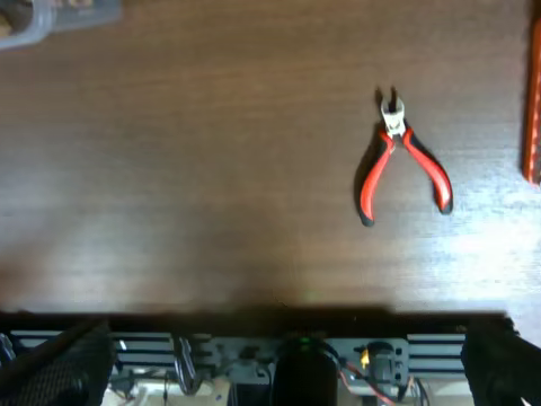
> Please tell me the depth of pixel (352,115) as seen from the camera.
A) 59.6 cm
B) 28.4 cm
B
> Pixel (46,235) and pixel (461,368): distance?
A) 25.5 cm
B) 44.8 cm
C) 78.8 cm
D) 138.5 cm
B
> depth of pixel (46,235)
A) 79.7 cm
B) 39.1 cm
B
